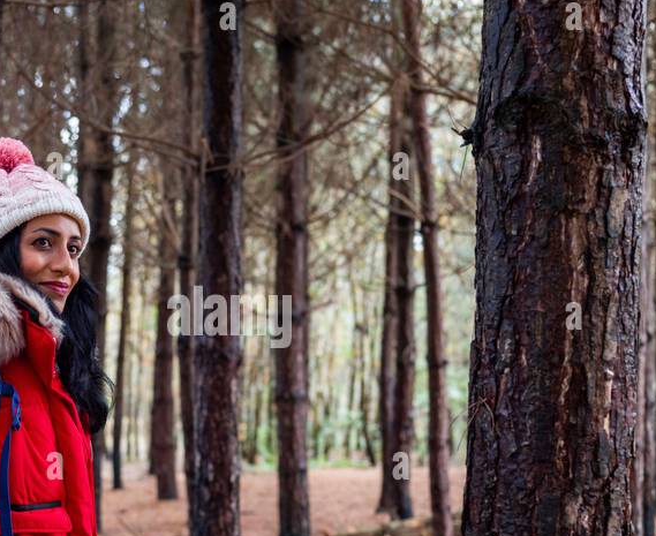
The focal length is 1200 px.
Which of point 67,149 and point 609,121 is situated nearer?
point 609,121

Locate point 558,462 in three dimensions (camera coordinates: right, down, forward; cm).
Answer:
(54, 46, 284)

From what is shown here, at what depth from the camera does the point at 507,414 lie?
9.53ft

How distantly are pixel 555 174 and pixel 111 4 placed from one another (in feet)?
41.6

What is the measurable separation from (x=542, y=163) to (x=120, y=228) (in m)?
18.1

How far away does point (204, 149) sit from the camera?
8.19 m

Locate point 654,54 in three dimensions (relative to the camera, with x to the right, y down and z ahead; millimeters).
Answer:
(3109, -2023, 12060)

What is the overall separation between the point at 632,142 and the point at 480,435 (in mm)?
791

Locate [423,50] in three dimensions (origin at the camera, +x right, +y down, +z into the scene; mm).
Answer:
(970, -2231, 12775)

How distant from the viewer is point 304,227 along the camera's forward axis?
51.9 feet

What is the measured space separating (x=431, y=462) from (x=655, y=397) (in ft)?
13.1

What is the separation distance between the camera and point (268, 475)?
25.5 metres

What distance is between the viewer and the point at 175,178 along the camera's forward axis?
56.9ft

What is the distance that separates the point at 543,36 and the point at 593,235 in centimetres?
49

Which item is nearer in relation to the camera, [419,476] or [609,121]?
[609,121]

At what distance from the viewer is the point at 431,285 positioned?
11.7 m

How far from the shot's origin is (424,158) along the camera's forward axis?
1163 centimetres

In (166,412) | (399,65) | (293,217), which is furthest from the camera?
(166,412)

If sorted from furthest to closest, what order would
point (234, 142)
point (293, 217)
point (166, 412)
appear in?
point (166, 412) → point (293, 217) → point (234, 142)

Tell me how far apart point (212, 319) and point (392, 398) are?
8404mm

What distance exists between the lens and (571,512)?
2834 millimetres

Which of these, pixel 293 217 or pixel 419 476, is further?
pixel 419 476

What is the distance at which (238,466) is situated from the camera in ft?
27.3
